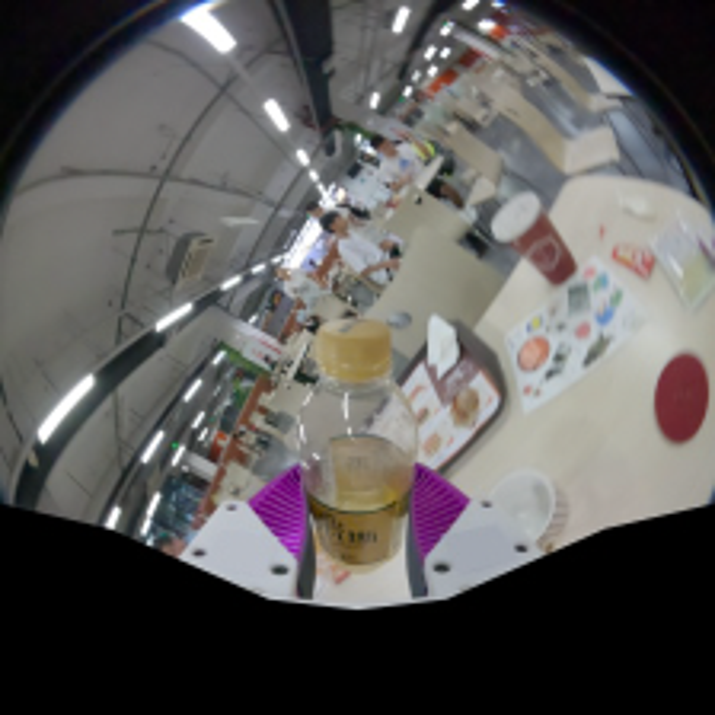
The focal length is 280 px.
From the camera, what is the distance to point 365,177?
642.1cm

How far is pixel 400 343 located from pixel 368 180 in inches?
291.23

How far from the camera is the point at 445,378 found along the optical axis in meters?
0.50

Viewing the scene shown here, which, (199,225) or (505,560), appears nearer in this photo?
(505,560)

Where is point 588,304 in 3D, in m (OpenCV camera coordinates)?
(0.300, -0.067, 0.264)

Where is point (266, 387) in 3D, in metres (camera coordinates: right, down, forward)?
(-2.380, 0.817, 6.865)

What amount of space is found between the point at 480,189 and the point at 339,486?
2151 millimetres

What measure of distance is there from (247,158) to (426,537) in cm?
544.4

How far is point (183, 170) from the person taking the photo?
2500 mm

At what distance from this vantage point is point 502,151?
8.635ft

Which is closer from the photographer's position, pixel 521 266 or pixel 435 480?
pixel 435 480

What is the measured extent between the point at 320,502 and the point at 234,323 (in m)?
7.28

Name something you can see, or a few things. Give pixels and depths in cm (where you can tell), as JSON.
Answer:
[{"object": "white tabletop", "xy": [604, 448]}, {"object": "white bowl", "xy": [521, 505], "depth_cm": 22.0}, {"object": "clear bottle", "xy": [352, 359]}, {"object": "red round disc", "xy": [678, 391]}]

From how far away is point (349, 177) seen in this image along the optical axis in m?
6.47

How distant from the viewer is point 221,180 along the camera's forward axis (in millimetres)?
3526

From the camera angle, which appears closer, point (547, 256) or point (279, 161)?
point (547, 256)

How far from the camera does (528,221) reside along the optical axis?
27.1cm

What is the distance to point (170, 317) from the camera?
3.54 meters
